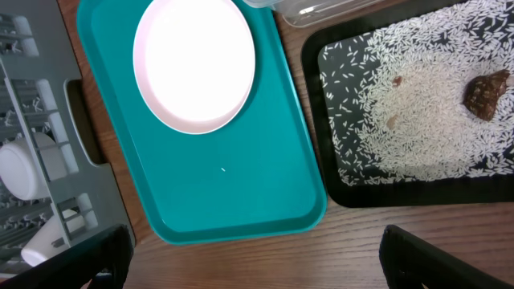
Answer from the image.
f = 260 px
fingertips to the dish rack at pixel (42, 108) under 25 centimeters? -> no
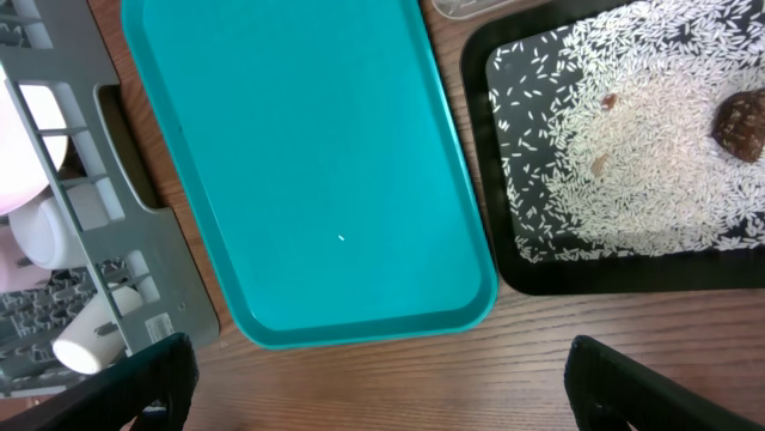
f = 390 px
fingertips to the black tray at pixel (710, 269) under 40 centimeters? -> yes
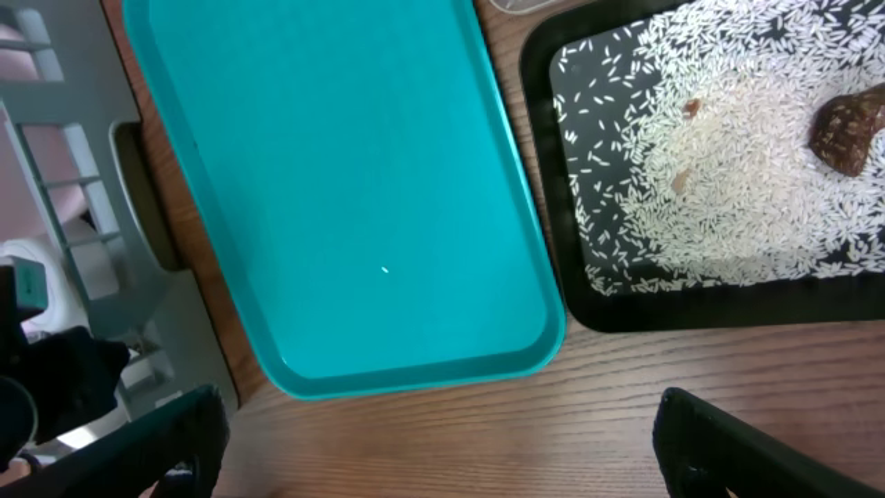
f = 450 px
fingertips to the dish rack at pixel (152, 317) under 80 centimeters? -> yes
